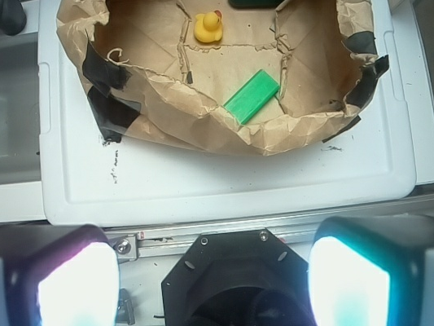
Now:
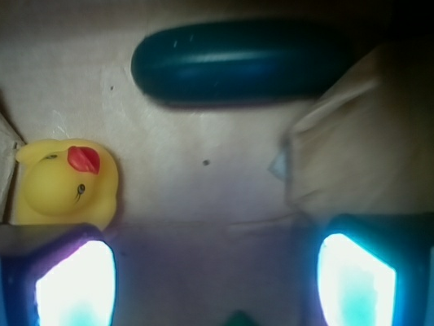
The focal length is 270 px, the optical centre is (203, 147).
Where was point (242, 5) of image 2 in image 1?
out of view
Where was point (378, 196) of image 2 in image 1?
[305, 36]
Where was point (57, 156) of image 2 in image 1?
[210, 13]
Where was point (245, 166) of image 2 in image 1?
[261, 27]
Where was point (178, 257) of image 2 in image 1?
[240, 54]
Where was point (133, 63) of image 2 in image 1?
out of view
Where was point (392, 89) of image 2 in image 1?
[309, 2]
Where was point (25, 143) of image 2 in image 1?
[191, 18]
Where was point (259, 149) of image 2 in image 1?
[266, 22]
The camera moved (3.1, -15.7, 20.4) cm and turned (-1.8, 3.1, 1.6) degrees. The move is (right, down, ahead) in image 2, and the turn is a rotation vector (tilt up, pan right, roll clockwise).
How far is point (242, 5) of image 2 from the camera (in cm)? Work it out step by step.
Match in image 1: out of view, so can't triangulate
Depth ~ 9.5 cm
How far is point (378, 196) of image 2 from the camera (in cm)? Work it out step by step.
Match in image 1: (305, 36)
Lens distortion: too large to triangulate
Depth ~ 9.6 cm
